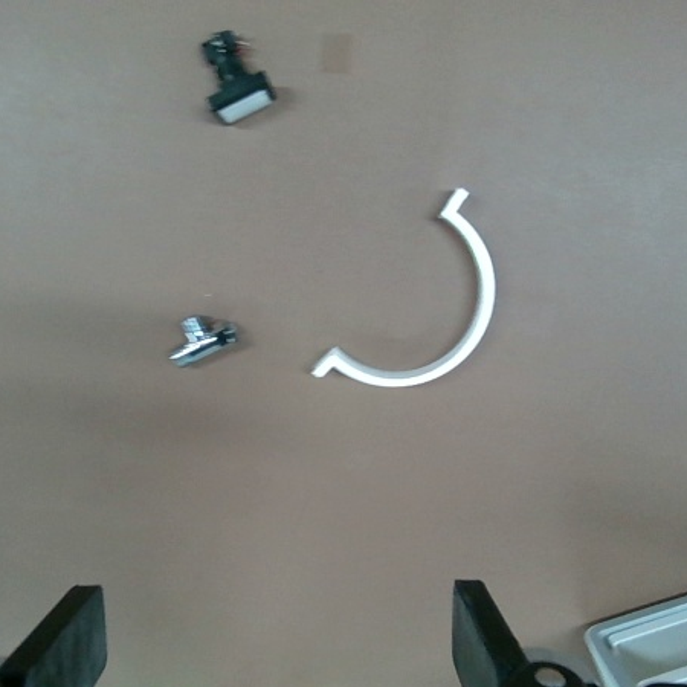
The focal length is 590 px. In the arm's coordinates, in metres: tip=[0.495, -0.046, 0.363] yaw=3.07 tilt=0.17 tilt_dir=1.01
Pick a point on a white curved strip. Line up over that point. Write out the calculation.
White curved strip: at (336, 359)
Spot straight below the gripper: (339, 346)
Gap right in the picture ≈ -0.001 m
Gap up in the picture ≈ -0.008 m
Picture right, in the arm's axes = (cos(yaw), sin(yaw)) = (cos(3.07), sin(3.07)) = (-0.997, 0.072)
Picture up, in the arm's axes = (-sin(yaw), cos(yaw)) = (-0.072, -0.997)
Move = gap right * picture right + gap up * picture up = -0.001 * (-0.997, 0.072) + (-0.008) * (-0.072, -0.997) = (0.002, 0.008) m
New position = tip + move = (0.495, -0.046) + (0.002, 0.008) = (0.497, -0.038) m
Distance to move = sqrt(0.002^2 + 0.008^2) = 0.008 m
Lined up before the move (within 0.02 m)? 0.008 < 0.02, so yes
